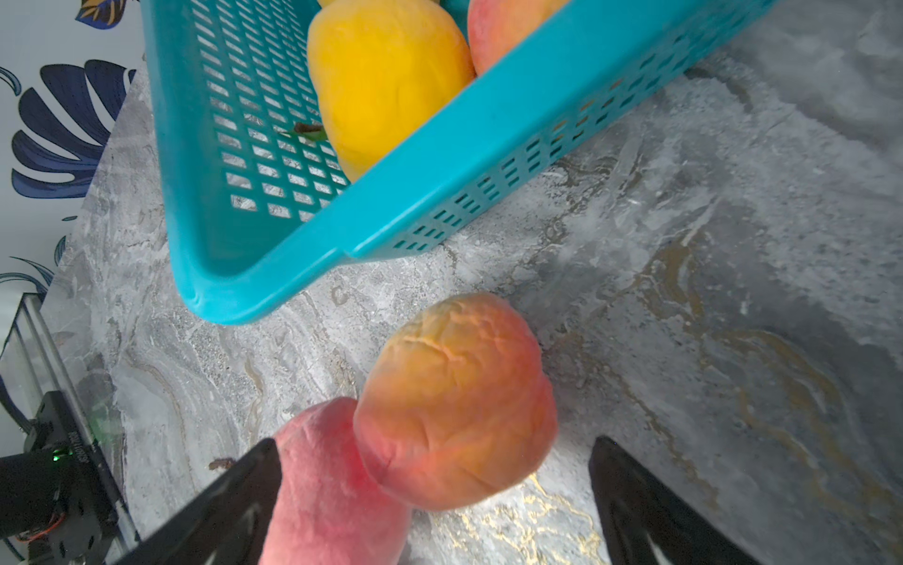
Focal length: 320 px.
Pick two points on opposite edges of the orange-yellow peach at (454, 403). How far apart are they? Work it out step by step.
Physical size ≈ 6.6 cm
Endpoints: (359, 448), (541, 364)
Size in the image = √((541 - 359)² + (448 - 364)²) = 200 px
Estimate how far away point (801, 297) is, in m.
0.114
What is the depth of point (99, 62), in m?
0.426
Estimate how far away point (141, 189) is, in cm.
35.3
